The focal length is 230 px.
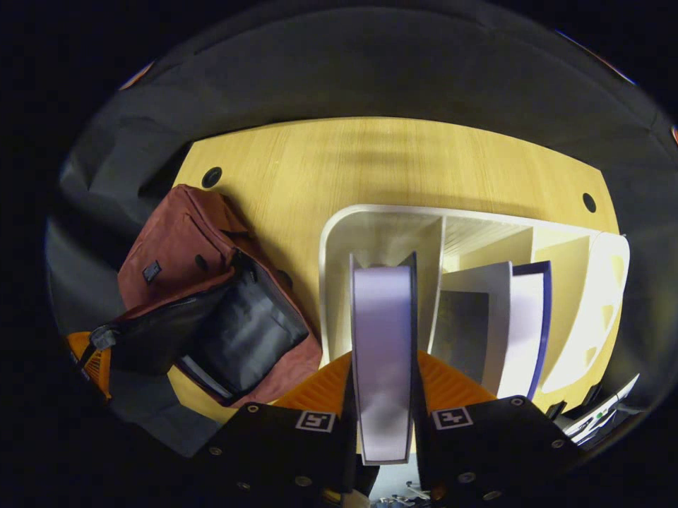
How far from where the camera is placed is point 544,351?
0.239 ft

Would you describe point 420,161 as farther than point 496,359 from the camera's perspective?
Yes

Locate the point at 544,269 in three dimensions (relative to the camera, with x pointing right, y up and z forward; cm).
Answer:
(10.6, -0.9, 8.2)

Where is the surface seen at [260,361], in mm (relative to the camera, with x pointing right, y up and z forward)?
(-126, -182, 295)

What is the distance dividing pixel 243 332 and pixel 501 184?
0.514 m

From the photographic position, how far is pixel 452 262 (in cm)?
29.7

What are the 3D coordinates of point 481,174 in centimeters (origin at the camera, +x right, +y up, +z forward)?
(24.4, 16.4, 31.8)

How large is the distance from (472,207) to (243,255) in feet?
1.164

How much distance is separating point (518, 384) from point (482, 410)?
0.172 feet

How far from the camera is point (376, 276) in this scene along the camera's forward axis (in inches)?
4.99

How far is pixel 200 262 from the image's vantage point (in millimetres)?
275

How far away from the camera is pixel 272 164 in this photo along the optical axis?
0.384 meters

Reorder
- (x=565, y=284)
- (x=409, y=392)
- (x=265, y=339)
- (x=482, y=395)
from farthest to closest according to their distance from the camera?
(x=265, y=339) > (x=565, y=284) > (x=409, y=392) > (x=482, y=395)

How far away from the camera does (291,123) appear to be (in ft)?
1.276

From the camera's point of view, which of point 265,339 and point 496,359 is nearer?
point 496,359

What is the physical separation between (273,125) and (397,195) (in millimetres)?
320

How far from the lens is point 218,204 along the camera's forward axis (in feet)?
0.986

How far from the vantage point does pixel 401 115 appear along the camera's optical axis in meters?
0.333

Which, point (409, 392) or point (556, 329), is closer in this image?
point (409, 392)

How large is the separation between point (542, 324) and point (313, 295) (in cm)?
30.0

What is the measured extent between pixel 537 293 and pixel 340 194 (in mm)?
319

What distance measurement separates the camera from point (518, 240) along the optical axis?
154 millimetres

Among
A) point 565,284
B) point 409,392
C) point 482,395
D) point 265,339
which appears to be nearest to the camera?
point 482,395
